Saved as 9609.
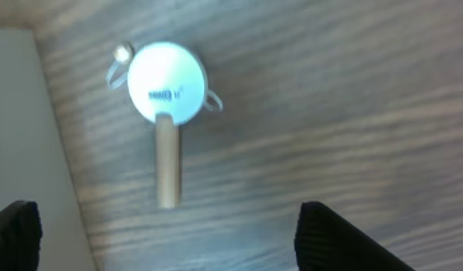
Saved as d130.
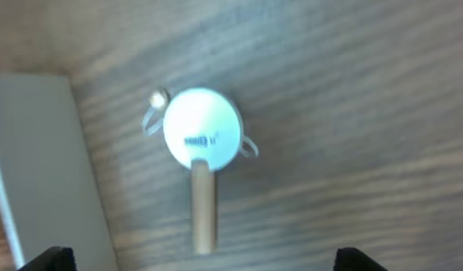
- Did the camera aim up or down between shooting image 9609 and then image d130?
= up
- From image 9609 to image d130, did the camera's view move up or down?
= up
